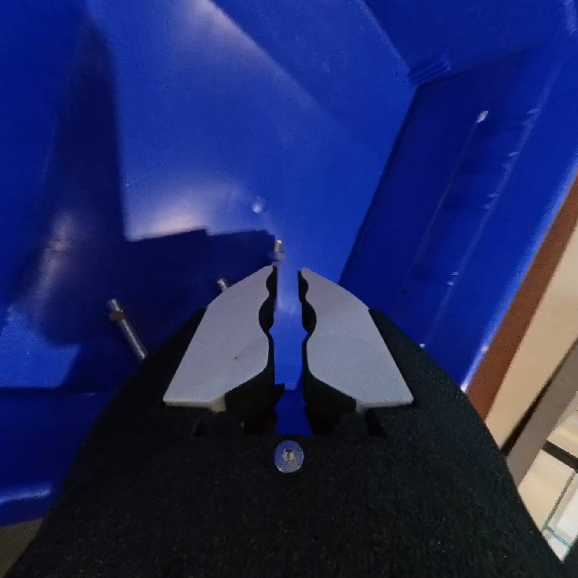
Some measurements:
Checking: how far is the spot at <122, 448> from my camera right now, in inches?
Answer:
about 2.1 inches
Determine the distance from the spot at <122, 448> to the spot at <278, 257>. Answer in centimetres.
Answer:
about 12.5 centimetres
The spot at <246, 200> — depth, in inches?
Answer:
about 5.7 inches
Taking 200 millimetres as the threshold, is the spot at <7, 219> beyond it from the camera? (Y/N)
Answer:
N
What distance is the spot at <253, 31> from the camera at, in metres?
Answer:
about 0.122 metres
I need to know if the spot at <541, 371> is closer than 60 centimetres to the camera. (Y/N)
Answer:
Y
